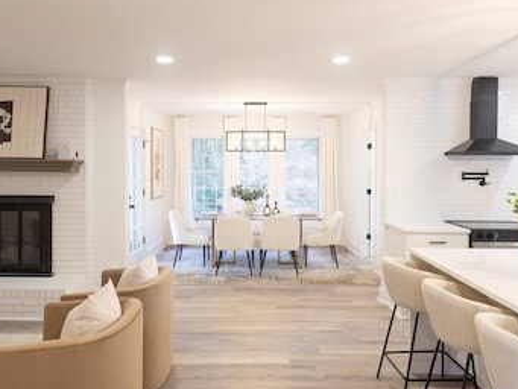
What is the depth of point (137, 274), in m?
3.06
